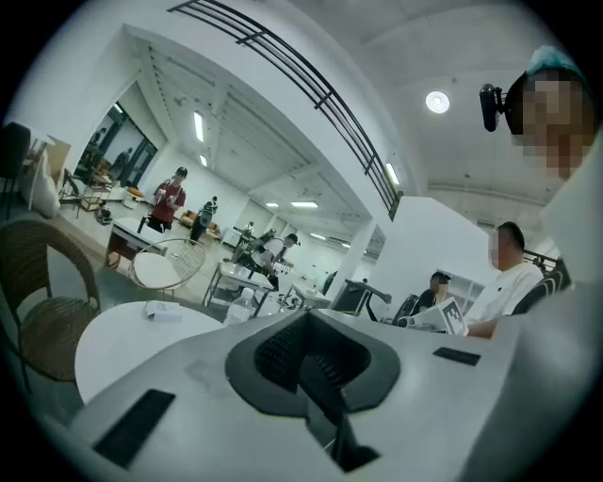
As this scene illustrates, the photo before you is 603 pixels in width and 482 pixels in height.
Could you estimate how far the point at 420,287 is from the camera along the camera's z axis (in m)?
2.196

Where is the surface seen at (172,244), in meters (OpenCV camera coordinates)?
(-3.009, 0.079, 2.570)

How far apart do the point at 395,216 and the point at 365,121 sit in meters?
2.361

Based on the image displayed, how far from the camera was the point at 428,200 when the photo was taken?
2.727 meters

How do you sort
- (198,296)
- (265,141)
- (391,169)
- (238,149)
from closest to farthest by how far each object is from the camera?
1. (198,296)
2. (265,141)
3. (238,149)
4. (391,169)

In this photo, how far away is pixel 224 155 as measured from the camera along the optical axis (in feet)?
11.576

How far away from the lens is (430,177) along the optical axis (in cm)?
415.1

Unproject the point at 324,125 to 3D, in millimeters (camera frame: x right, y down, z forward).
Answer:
(268, -1568, 1617)

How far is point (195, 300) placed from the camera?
165.5 cm

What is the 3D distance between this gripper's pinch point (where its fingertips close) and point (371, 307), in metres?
2.081

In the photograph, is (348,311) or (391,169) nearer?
(348,311)

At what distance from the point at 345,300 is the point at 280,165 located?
9.870 ft

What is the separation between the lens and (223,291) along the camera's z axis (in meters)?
1.650

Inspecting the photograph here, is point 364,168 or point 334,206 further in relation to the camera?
point 334,206

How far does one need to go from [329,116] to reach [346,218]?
2.530 metres

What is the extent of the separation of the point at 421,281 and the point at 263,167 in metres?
4.434

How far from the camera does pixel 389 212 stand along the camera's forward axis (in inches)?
135.83

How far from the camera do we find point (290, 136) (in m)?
1.957

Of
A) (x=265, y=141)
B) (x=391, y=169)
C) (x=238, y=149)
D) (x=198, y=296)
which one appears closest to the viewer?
(x=198, y=296)

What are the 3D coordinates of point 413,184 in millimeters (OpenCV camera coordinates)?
(3749, -1940, 4055)

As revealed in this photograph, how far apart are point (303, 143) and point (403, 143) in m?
3.352

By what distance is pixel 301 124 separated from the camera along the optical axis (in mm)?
1456

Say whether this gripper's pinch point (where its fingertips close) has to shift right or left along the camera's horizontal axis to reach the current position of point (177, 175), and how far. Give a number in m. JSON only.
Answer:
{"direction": "left", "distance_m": 1.771}

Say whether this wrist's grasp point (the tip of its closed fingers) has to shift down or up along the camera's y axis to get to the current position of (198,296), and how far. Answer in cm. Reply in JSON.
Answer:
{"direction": "down", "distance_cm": 78.8}

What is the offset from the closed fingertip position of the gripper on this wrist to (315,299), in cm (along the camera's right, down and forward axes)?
(17.0, 96.0, 222.3)

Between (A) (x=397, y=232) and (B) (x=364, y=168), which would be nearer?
(B) (x=364, y=168)

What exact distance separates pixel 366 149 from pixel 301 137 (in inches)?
61.54
